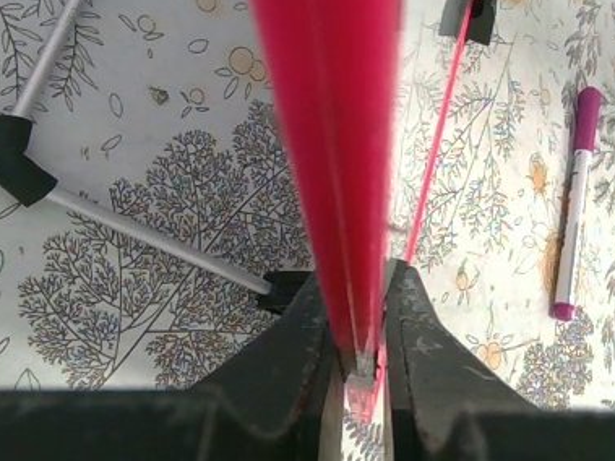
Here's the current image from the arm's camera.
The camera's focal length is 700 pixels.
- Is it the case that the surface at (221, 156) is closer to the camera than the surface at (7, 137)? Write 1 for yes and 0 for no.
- 0
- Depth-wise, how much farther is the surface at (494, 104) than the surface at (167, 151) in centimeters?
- 11.9 centimeters
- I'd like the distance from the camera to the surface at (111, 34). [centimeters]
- 22.2 centimeters
